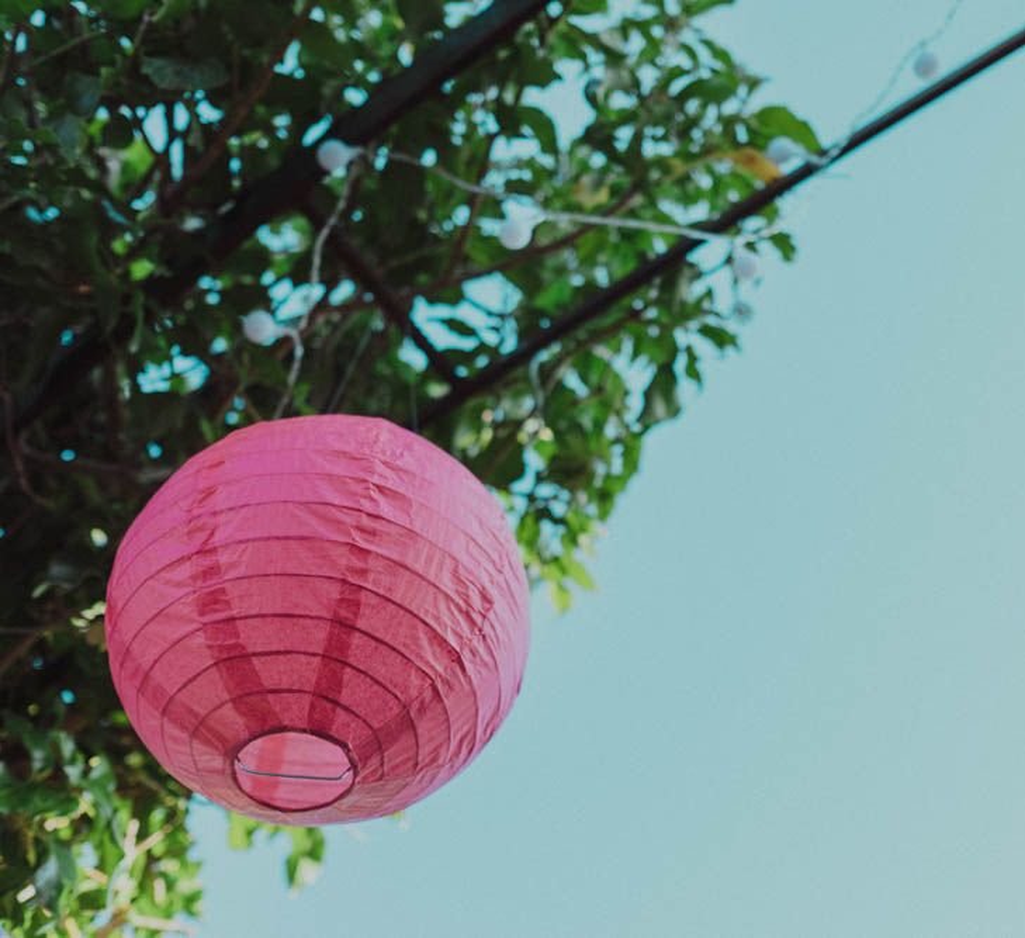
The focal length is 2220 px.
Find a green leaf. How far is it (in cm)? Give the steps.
Position in the image: (183, 73)
Opposite edges: (139, 66), (227, 78)
Size in the image = √((227 − 139)² + (78 − 66)²) = 89 px
Physical size ≈ 8.1 cm
Distance = focal length × physical size ÷ size in the image = 2220 × 8.1 ÷ 89 = 202.0 cm
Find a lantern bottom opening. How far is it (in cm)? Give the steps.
Position in the image: (294, 771)
Opposite edges: (235, 767), (355, 774)
Size in the image = √((355 − 235)² + (774 − 767)²) = 120 px
Physical size ≈ 9.1 cm
Distance = focal length × physical size ÷ size in the image = 2220 × 9.1 ÷ 120 = 168.3 cm
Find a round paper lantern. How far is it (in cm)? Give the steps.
Position in the image: (318, 619)
Opposite edges: (115, 682), (516, 556)
Size in the image = √((516 − 115)² + (682 − 556)²) = 420 px
Physical size ≈ 29.5 cm
Distance = focal length × physical size ÷ size in the image = 2220 × 29.5 ÷ 420 = 155.9 cm
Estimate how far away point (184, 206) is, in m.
2.200
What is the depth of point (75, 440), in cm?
245.4
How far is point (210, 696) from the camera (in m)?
1.561
